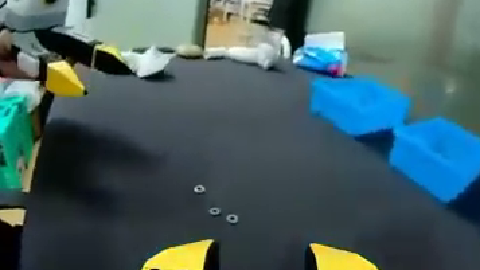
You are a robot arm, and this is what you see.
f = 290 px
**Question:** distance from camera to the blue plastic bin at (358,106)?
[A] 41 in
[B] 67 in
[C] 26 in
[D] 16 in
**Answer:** [D] 16 in

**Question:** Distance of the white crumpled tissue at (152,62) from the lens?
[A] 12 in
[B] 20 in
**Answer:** [B] 20 in

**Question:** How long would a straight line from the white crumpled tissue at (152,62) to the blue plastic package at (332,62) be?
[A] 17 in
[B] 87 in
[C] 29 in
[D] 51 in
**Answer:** [A] 17 in

